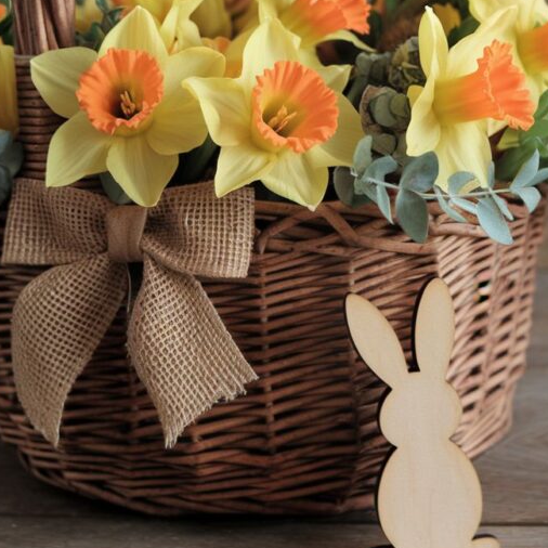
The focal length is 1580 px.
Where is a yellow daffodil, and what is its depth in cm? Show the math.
Position in the image: (122, 106)
Edges: (65, 184), (165, 44)
Apparent size = √((165 - 65)² + (184 - 44)²) = 172 px
Real size ≈ 9.0 cm
Depth = focal length × real size / apparent size = 1580 × 9.0 / 172 = 82.7 cm
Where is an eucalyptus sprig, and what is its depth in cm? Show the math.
Position in the image: (426, 192)
Edges: (335, 181), (538, 200)
Apparent size = √((538 - 335)² + (200 - 181)²) = 204 px
Real size ≈ 10.6 cm
Depth = focal length × real size / apparent size = 1580 × 10.6 / 204 = 82.1 cm
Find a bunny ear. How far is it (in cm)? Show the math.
Position in the image: (434, 329)
Edges: (432, 375), (436, 279)
Apparent size = √((436 - 432)² + (375 - 279)²) = 96 px
Real size ≈ 5.0 cm
Depth = focal length × real size / apparent size = 1580 × 5.0 / 96 = 82.3 cm
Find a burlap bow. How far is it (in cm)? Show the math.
Position in the image: (102, 285)
Edges: (2, 261), (212, 305)
Apparent size = √((212 - 2)² + (305 - 261)²) = 215 px
Real size ≈ 11.3 cm
Depth = focal length × real size / apparent size = 1580 × 11.3 / 215 = 83.0 cm
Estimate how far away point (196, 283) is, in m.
0.83
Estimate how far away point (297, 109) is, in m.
0.82
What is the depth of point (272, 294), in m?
0.84
